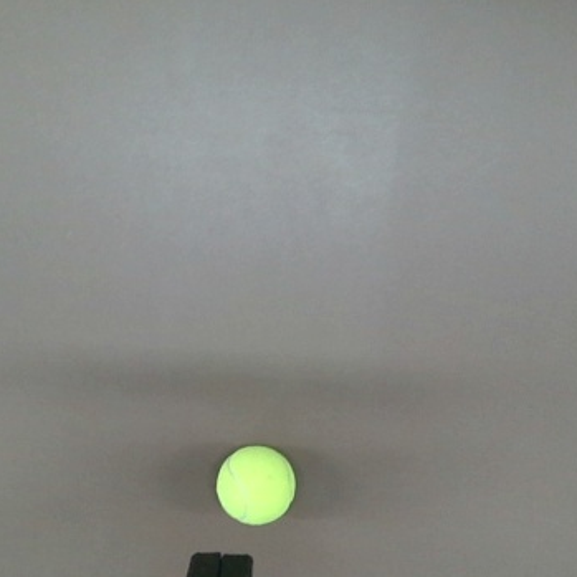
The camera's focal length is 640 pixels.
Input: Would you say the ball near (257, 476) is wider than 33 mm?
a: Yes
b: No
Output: a
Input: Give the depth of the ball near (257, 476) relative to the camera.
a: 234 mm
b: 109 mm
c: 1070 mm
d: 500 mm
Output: d
